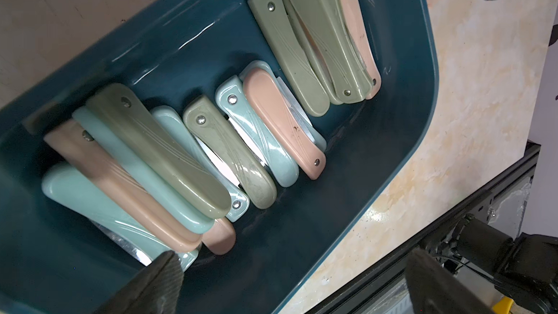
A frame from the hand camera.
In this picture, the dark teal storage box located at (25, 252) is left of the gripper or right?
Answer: left
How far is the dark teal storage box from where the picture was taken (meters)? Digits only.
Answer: 0.099
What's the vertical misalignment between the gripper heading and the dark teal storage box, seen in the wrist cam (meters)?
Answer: 0.002 up
